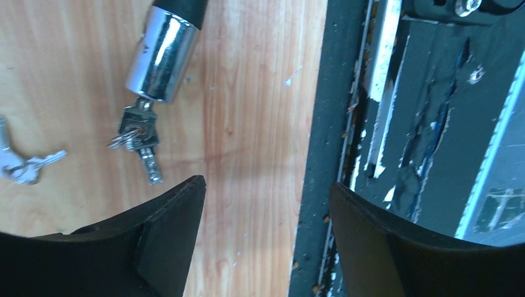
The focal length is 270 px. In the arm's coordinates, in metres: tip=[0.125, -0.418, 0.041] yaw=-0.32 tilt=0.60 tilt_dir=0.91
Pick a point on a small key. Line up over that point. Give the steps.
Small key: at (33, 164)
Going straight down, the gripper lands at: (256, 165)
Error right in the image ≈ -0.125 m
Error up in the image ≈ 0.010 m
Image right, in the arm's axes = (cos(yaw), sin(yaw)) = (cos(-0.32), sin(-0.32)) = (0.949, -0.315)
Image up, in the arm's axes = (-sin(yaw), cos(yaw)) = (0.315, 0.949)
Move = error right × image right + error up × image up = -0.125 × (0.949, -0.315) + 0.010 × (0.315, 0.949) = (-0.115, 0.049) m
New position = tip + move = (0.125, -0.418) + (-0.115, 0.049) = (0.010, -0.369) m
Length of the move = √((-0.115)² + 0.049²) = 0.125 m
Lined up to begin with (within 0.02 m)? 0.125 ≥ 0.02, so no
